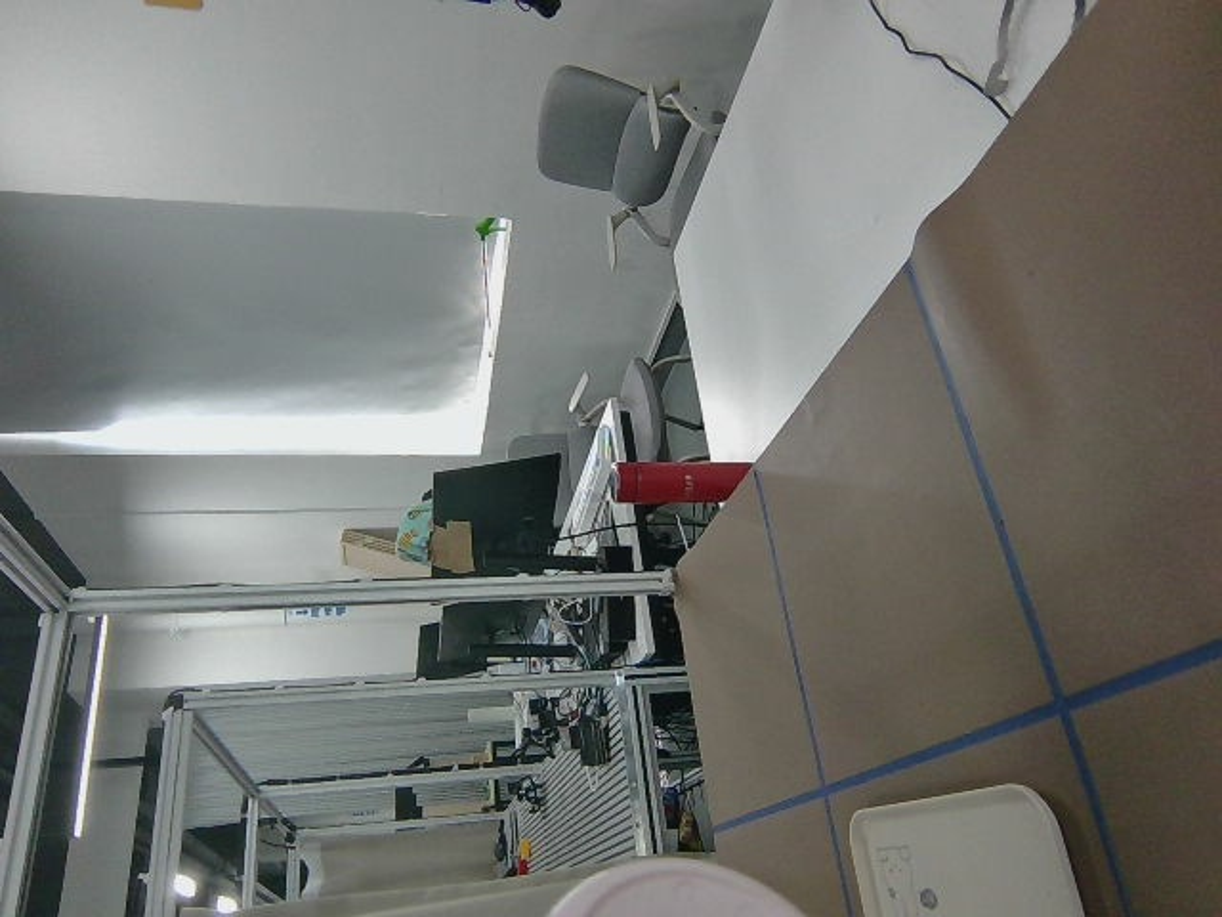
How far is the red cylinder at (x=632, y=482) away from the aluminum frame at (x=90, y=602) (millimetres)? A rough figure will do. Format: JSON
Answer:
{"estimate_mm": 797}
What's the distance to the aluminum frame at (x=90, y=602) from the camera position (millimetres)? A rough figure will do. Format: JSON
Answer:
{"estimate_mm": 1251}
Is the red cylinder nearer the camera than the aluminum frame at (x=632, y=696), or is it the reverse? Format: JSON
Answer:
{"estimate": "red cylinder"}
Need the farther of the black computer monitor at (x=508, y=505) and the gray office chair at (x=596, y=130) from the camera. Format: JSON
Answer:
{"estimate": "gray office chair"}
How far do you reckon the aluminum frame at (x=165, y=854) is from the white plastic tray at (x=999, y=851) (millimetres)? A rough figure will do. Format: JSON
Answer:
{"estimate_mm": 1570}
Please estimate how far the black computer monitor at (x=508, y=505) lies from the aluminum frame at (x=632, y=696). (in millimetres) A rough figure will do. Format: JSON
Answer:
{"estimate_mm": 580}
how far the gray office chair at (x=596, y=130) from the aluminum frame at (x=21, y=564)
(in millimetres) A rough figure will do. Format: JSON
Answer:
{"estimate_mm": 1984}
